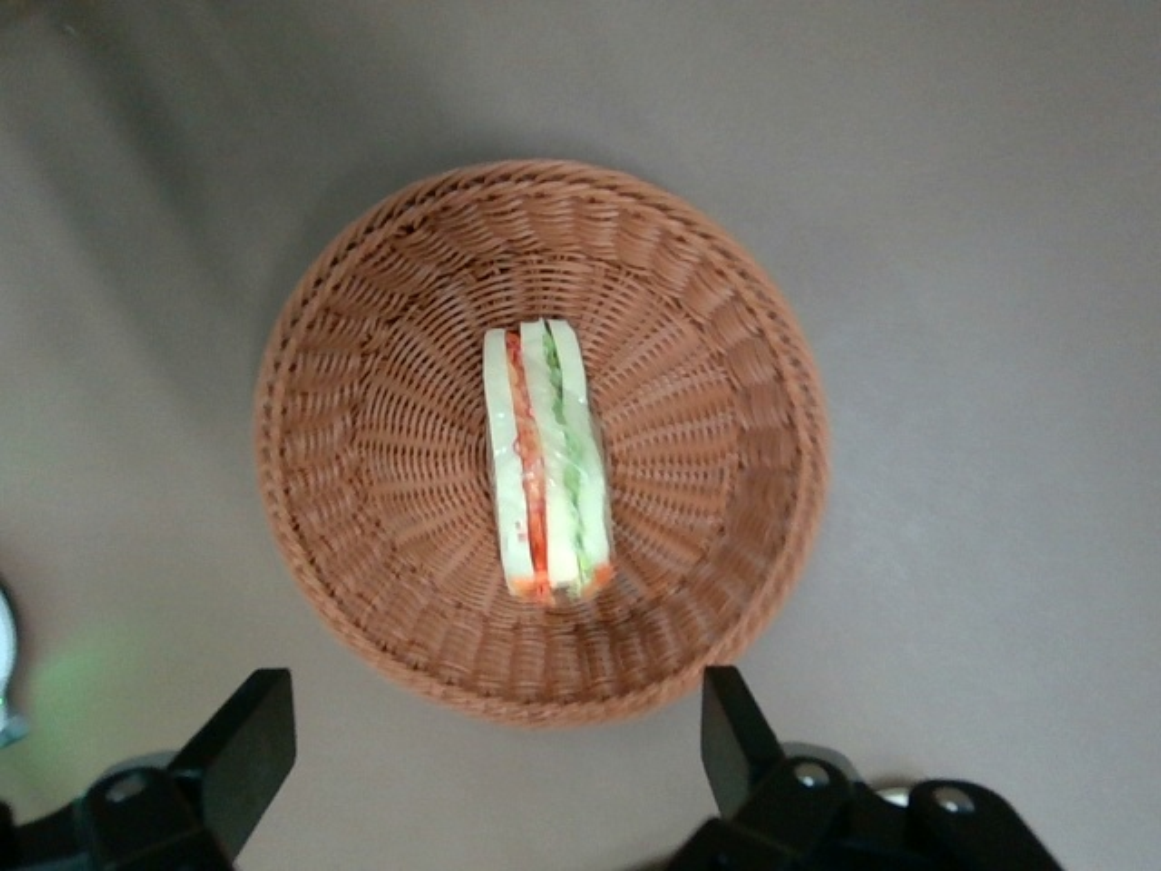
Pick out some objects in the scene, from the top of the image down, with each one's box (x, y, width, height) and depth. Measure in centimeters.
brown wicker basket: [256, 161, 571, 565]; 38.0 cm
wrapped sandwich: [483, 319, 130, 285]; 30.6 cm

